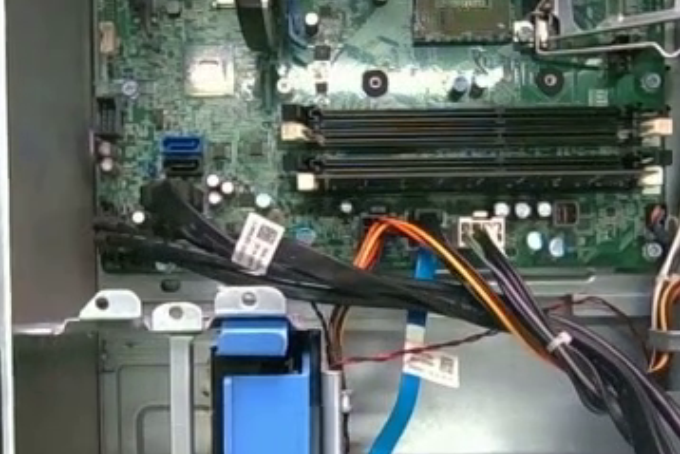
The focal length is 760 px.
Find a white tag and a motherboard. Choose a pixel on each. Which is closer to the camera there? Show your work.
White tag: pixel (259, 240), depth ≈ 25.6 cm
Motherboard: pixel (321, 59), depth ≈ 32.4 cm
Comparison: 25.6 < 32.4
Closer to the camera: white tag
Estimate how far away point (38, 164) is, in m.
0.252
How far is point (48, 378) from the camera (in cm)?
26.5
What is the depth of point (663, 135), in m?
0.308
